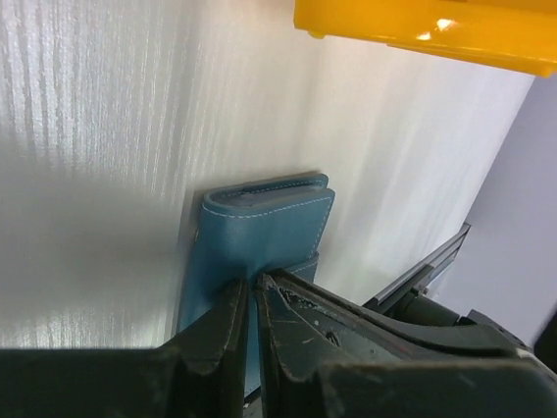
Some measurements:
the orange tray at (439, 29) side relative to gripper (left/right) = right
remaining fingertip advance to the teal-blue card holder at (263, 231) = 1.4 centimeters
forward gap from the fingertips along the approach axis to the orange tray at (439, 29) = 1.3 centimeters
